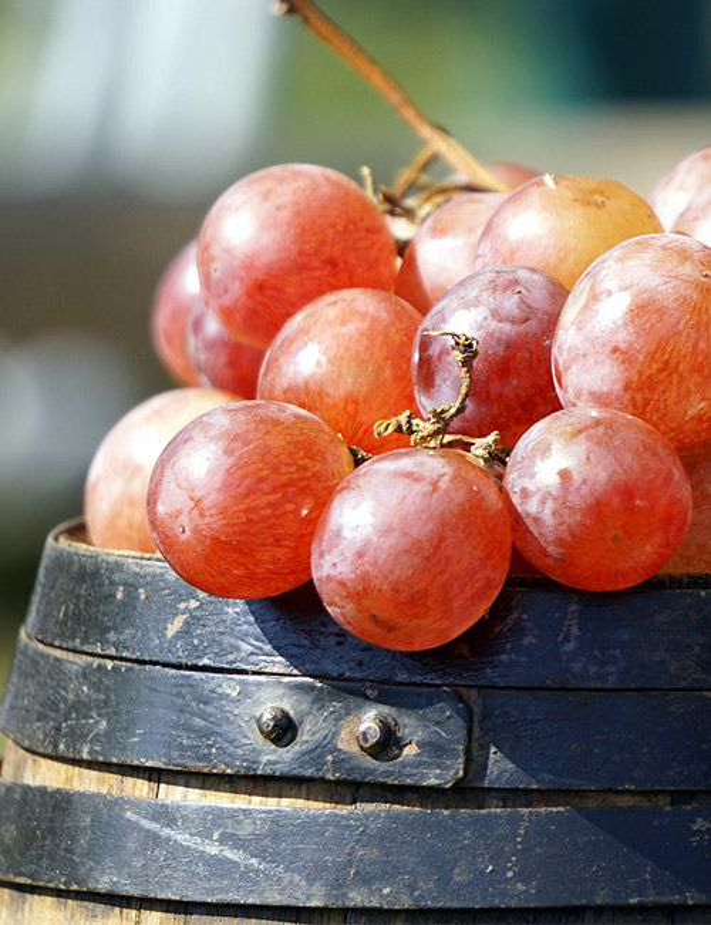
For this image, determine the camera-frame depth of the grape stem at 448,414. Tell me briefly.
Roughly 20.0 cm from the viewpoint.
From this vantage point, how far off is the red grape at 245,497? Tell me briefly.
About 19.7 cm.
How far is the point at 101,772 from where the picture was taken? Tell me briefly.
The depth is 21.5 cm.
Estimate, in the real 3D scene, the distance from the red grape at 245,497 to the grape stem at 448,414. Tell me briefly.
It's about 2.6 cm.
